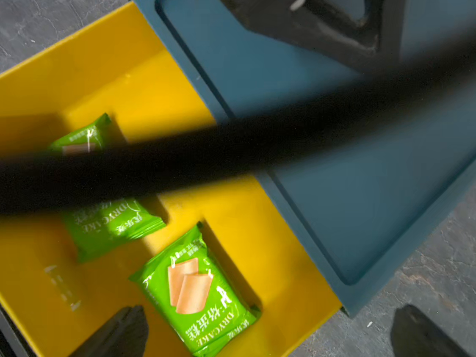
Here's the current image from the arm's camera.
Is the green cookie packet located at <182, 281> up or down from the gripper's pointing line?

down

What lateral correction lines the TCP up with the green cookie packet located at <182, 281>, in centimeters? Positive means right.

-5.6

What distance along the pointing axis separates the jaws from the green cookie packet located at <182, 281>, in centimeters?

6.5

